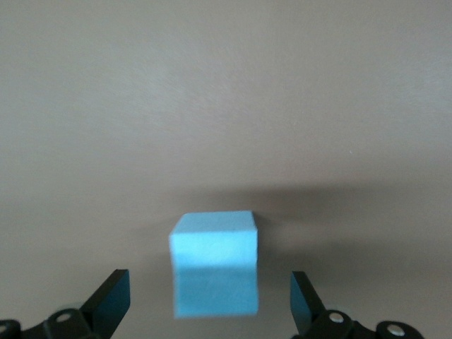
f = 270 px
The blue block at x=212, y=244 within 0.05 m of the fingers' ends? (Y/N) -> Y
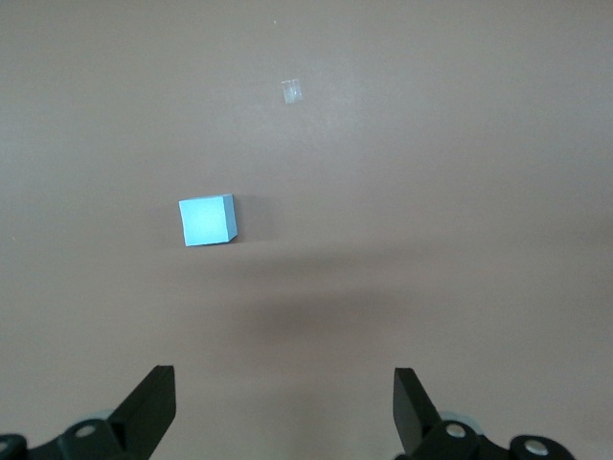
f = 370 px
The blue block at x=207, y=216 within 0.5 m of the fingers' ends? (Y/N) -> Y
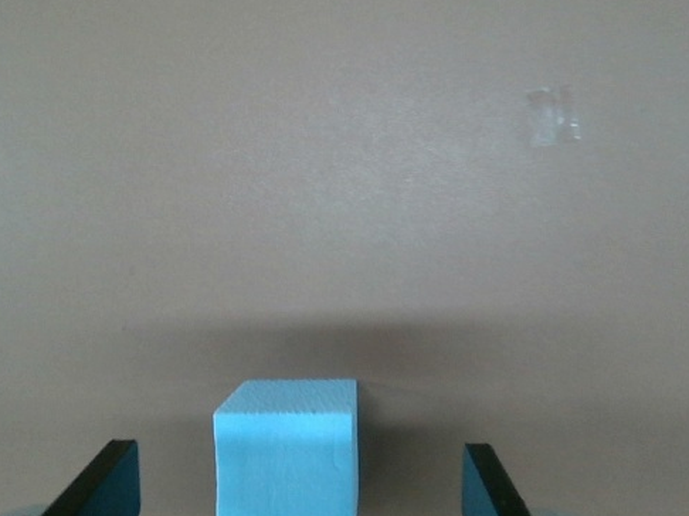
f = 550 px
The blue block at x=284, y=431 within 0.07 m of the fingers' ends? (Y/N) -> Y
